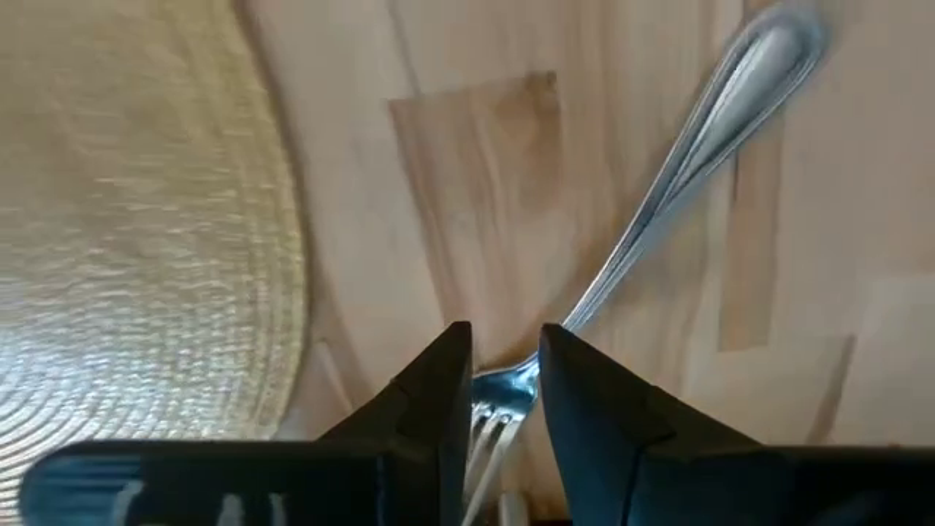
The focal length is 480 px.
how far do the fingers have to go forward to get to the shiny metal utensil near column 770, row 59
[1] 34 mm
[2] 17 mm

[1]

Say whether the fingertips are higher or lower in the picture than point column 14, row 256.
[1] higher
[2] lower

[2]

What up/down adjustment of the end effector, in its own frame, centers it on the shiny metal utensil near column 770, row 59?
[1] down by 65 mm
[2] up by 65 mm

[2]

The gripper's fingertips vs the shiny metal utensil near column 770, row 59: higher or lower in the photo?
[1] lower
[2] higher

[1]

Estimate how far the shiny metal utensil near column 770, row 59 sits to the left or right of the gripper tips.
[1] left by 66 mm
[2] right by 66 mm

[2]

